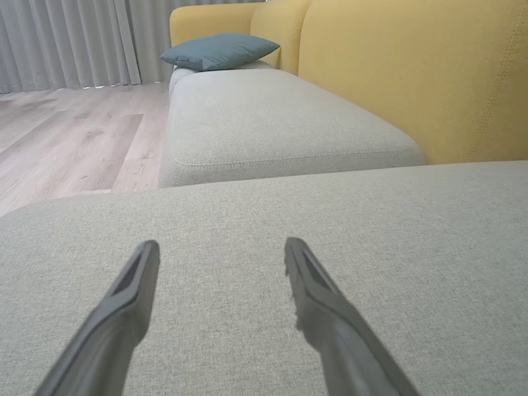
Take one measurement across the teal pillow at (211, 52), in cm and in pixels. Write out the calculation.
Physical size ≈ 65.3 cm
Opposite edges: (160, 56), (279, 47)
Size in the image = √((279 − 160)² + (56 − 47)²) = 119 px
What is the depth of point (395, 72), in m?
0.800
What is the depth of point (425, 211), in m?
0.347
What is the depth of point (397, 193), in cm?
39.2
